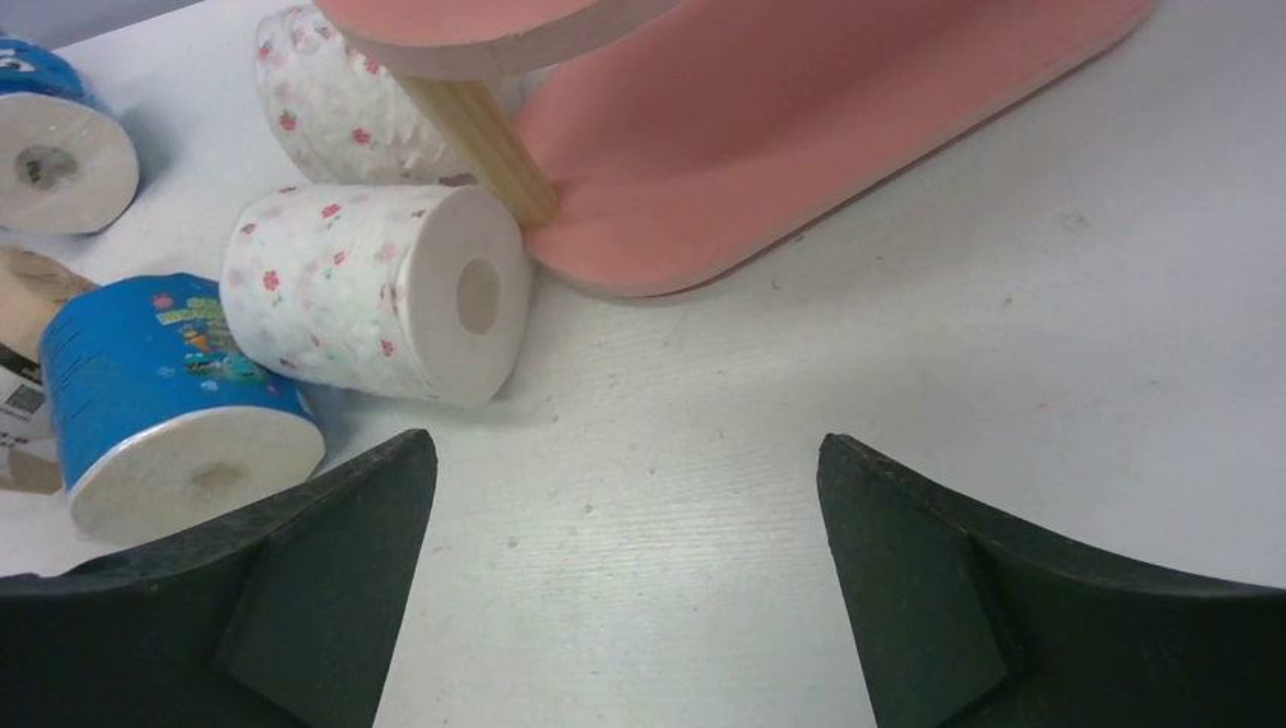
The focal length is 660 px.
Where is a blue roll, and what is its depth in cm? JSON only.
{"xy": [69, 158], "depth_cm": 46.8}
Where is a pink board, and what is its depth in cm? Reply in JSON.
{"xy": [712, 129], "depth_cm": 35.7}
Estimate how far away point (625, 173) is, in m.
0.36
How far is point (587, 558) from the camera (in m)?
0.32
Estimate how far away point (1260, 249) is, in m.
0.29
